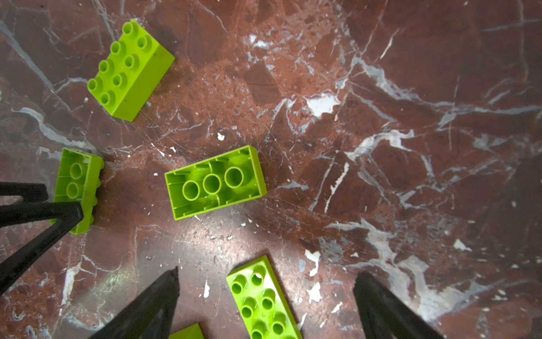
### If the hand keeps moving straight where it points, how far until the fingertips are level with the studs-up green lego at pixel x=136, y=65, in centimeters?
9.8

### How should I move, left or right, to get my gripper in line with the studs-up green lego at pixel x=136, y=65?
left

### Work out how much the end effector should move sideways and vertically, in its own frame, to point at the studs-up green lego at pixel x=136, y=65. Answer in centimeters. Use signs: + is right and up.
(-9.2, 8.9)

